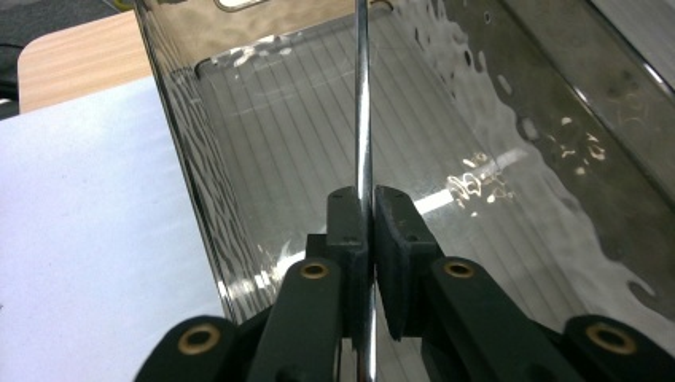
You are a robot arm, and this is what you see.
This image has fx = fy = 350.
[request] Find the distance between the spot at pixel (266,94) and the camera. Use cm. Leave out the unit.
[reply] 23
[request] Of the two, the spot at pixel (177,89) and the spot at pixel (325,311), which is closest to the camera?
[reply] spot at pixel (325,311)
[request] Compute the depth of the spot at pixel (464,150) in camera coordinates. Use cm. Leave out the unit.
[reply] 21
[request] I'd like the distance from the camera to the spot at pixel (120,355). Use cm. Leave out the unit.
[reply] 17
